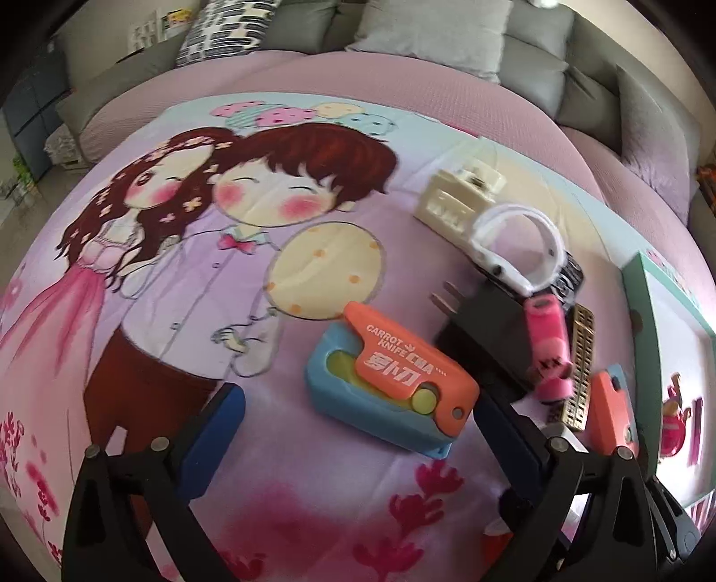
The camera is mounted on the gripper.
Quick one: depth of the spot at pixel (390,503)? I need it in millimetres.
95
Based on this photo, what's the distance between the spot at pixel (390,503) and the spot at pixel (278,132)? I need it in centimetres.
28.3
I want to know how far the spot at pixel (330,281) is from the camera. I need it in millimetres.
144
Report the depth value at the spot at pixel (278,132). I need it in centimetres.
20.8
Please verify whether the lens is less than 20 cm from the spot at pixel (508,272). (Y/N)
Y
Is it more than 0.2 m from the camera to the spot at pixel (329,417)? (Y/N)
N
